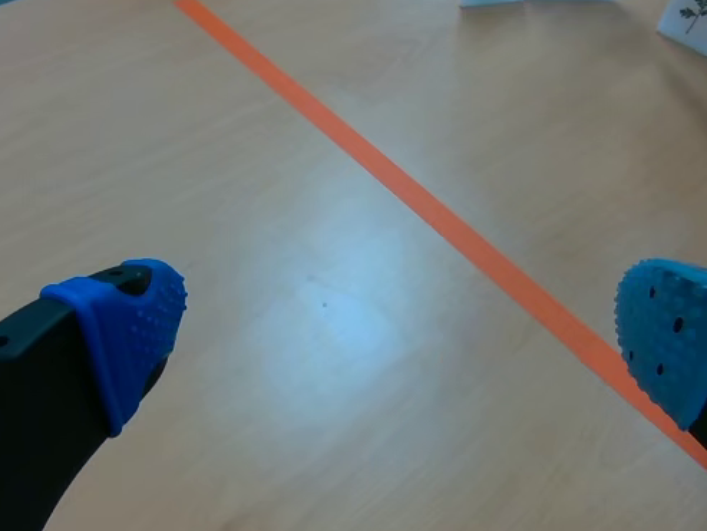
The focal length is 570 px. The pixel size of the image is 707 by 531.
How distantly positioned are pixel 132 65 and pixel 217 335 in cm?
27.8

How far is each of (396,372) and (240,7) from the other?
15.41 inches

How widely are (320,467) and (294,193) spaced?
18.8 centimetres

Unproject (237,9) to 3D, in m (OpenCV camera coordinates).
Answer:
(-0.110, -0.242, 0.526)

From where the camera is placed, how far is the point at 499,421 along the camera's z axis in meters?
0.303

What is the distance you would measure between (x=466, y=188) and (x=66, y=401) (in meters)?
0.346

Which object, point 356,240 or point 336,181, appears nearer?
point 356,240

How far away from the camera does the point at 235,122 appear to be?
436mm

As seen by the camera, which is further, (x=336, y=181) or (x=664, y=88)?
(x=664, y=88)

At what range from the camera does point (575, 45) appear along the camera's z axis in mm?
499

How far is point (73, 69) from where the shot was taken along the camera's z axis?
0.472m

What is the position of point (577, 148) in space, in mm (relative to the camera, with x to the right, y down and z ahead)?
(169, -89, 424)

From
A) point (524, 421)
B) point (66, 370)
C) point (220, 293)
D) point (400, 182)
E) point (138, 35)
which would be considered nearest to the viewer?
point (66, 370)

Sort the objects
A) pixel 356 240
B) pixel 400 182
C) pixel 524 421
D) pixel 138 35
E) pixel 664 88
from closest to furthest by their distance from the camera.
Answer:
pixel 524 421
pixel 356 240
pixel 400 182
pixel 664 88
pixel 138 35

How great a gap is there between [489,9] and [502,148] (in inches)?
7.58

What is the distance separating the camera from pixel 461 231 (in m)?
0.377

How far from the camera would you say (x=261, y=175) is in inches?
15.91

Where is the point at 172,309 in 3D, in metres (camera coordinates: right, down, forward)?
(-0.035, 0.008, 0.109)

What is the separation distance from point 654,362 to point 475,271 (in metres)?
0.259

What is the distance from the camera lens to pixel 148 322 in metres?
0.101

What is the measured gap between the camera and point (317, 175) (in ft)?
1.328

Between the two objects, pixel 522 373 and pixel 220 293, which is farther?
pixel 220 293

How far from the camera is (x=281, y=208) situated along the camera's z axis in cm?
38.7
